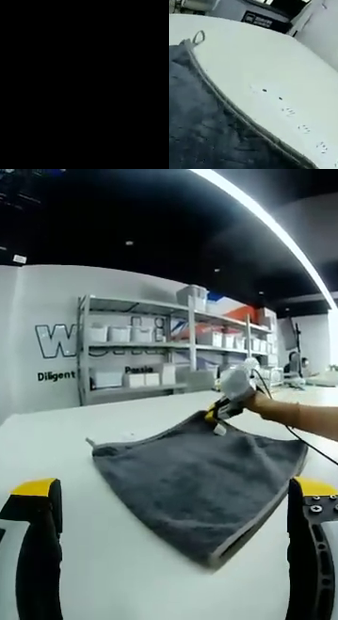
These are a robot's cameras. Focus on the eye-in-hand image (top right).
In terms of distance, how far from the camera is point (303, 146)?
20.3 cm

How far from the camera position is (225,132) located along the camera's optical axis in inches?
6.62

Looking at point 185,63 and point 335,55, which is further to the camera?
point 335,55

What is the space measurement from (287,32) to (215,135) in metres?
2.474

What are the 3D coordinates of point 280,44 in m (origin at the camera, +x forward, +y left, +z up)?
(0.644, -0.098, 0.166)

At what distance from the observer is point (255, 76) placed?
0.326 metres

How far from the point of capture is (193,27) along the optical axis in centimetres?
43.7

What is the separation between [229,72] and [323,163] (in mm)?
223

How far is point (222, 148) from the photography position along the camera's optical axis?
0.497 feet

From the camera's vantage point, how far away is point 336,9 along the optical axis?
2.089m

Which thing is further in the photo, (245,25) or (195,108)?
(245,25)

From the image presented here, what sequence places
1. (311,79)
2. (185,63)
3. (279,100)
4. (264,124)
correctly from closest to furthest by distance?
(264,124) < (185,63) < (279,100) < (311,79)

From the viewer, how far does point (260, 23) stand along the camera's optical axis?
87.01 inches

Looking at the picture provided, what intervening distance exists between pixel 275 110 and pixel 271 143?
0.326ft

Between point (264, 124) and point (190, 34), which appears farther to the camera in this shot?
point (190, 34)

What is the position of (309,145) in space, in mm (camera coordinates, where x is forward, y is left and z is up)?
(210, -80, -88)

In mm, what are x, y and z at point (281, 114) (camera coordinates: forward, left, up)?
(249, -45, -48)

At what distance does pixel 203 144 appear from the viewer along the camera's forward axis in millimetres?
148

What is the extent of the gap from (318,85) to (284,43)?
0.323 m

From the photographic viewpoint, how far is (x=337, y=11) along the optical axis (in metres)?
2.085

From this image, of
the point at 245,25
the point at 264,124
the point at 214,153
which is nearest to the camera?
the point at 214,153

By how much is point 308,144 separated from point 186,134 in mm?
166

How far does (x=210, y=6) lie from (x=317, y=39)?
1.765 meters
